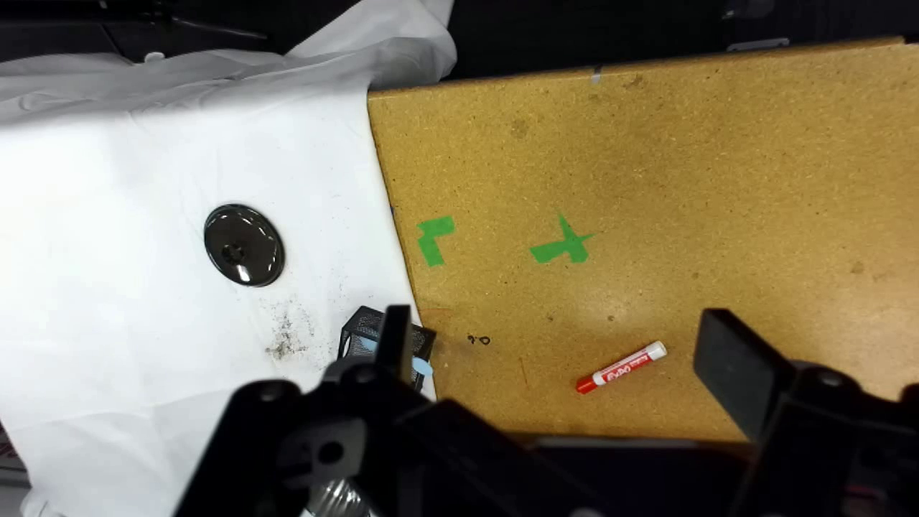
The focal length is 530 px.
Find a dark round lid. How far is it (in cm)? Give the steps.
Position in the image: (244, 246)
Opposite edges: (211, 213), (276, 278)
Size in the image = sqrt((276 - 211)^2 + (278 - 213)^2) = 92 px
True size ≈ 12.2 cm
Depth = focal length * true size / size in the image = 530 * 12.2 / 92 = 70.3 cm
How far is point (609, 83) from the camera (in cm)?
52.5
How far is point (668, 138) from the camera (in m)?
0.535
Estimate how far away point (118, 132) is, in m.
0.693
